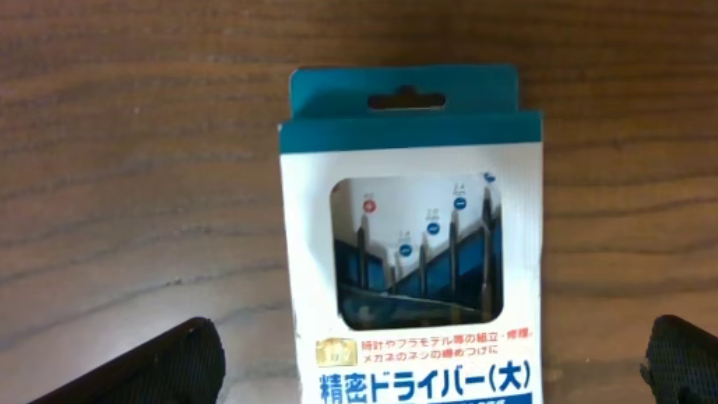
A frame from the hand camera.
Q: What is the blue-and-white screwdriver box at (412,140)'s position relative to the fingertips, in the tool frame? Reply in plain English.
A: To get to the blue-and-white screwdriver box at (412,140): 4 mm to the left, 30 mm up and 50 mm forward.
